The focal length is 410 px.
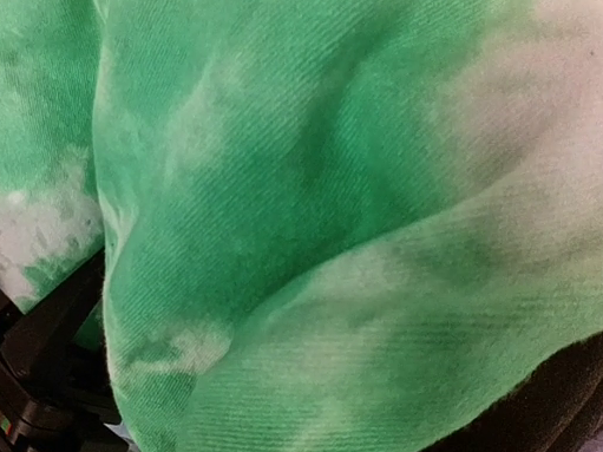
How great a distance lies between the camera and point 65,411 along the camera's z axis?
11.6 cm

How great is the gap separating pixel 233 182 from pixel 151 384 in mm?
45

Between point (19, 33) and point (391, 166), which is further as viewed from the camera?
point (19, 33)

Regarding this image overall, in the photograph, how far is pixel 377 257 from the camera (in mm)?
63

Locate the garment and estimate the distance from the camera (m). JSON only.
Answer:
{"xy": [315, 163], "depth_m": 0.067}

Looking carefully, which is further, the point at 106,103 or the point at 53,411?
the point at 53,411

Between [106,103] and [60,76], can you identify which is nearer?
[106,103]

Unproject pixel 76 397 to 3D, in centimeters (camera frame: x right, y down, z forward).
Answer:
(-8.8, 6.9, 13.3)

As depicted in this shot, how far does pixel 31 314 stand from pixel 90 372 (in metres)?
0.04

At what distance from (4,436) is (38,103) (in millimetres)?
112

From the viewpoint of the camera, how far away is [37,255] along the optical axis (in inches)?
4.79

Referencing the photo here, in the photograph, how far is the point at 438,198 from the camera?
63 millimetres

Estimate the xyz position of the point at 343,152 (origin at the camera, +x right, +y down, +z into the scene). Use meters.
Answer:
(0.007, -0.012, 0.068)

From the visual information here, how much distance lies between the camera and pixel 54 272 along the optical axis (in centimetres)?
12.8

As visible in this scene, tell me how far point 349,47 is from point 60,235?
115 mm

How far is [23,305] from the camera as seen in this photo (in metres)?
0.13

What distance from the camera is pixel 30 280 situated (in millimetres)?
125

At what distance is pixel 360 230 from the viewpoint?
0.07m
